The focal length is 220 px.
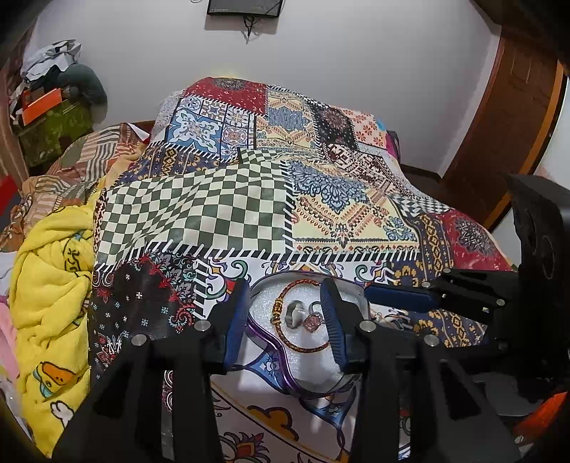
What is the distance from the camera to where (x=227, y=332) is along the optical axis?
7.6cm

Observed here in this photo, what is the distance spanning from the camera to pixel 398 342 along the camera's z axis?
68 millimetres

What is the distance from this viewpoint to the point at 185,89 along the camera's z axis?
1.540ft

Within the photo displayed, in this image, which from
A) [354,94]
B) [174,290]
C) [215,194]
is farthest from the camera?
[354,94]

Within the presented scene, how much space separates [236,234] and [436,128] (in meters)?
2.076

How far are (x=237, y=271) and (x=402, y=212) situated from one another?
9.90 inches

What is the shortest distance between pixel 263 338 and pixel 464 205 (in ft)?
7.031

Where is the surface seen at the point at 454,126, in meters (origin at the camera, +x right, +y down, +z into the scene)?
(1.585, -0.974, 1.433)

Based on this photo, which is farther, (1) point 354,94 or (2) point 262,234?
(1) point 354,94

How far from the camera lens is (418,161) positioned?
174.0cm

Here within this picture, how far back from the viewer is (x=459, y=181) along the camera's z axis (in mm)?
1532

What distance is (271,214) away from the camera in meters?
0.230

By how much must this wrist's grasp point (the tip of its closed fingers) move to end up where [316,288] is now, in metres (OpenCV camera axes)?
(0.025, 0.013, 0.043)

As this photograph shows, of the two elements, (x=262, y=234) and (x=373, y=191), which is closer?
(x=262, y=234)

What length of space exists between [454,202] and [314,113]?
71.28 inches

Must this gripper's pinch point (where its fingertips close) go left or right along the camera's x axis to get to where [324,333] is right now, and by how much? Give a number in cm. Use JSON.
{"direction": "right", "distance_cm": 2.8}

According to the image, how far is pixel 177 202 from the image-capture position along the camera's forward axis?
0.227 meters

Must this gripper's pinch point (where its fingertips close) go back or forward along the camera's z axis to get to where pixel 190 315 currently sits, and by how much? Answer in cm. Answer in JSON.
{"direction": "forward", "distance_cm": 2.7}

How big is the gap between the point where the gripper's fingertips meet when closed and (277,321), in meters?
0.034

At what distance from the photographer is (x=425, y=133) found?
4.922 feet

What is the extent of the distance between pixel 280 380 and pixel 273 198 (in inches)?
6.97

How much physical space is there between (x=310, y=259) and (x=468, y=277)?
151mm

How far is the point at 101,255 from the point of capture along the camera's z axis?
0.180m

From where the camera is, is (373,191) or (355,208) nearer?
(355,208)

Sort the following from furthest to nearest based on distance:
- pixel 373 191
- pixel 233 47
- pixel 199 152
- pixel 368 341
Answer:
pixel 233 47 > pixel 199 152 > pixel 373 191 > pixel 368 341

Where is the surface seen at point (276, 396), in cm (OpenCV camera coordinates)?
(-0.7, 12.0, 12.3)

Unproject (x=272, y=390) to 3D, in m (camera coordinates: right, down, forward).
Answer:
(-0.010, 0.116, 0.127)
